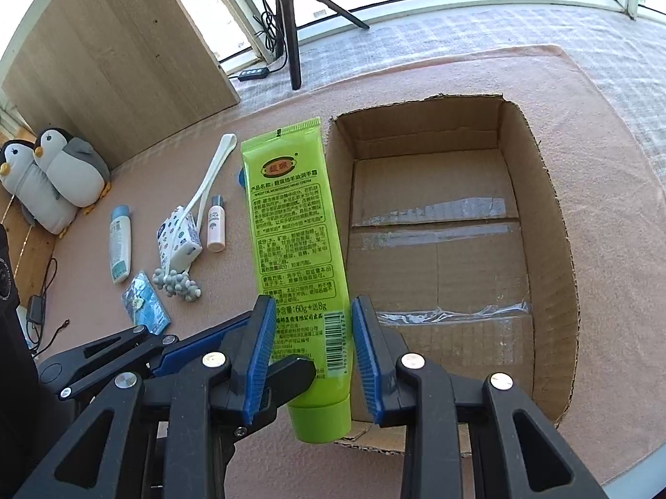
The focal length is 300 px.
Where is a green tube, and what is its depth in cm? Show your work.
Pixel: (296, 244)
Opposite edges: (258, 290), (344, 276)
Size in the image = √((344 - 258)² + (290 - 276)²) = 87 px
True size ≈ 4.0 cm
Distance from the camera = focal length · true size / size in the image = 300 · 4.0 / 87 = 13.8 cm
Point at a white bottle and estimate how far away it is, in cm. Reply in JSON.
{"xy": [118, 220], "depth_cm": 41.5}
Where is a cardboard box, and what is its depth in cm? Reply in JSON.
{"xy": [454, 237], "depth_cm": 22.9}
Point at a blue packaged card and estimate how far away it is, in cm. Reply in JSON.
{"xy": [143, 305], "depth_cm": 33.4}
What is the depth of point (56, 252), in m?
0.569
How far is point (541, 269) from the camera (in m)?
0.168
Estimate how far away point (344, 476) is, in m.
0.173
